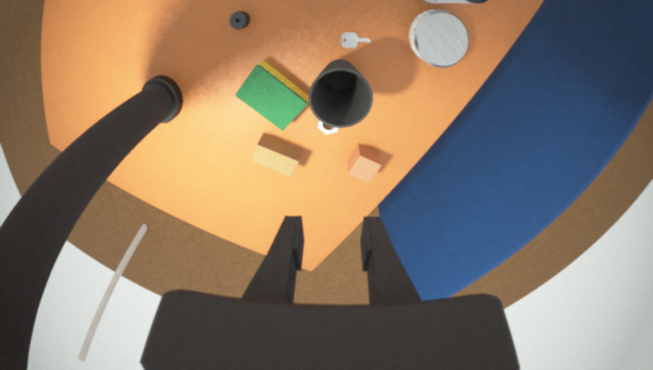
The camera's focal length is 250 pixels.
**Question:** Which has the larger distance to the camera, the key seen at [352, 39] or the box seen at [276, 155]?
**Answer:** the box

**Question:** Report the point-to-point distance between the key seen at [352, 39] and the sponge seen at [272, 95].
**Answer:** approx. 0.142 m

**Question:** What's the length of the vector from the block seen at [363, 163] to the cup seen at [340, 95]?
**Answer:** approx. 0.116 m

**Question:** How far does the camera sit from pixel [551, 82]?
**Answer:** approx. 0.456 m

**Question:** Please tell me the depth of pixel [119, 140] as seen from the camera.
**Answer:** approx. 0.242 m

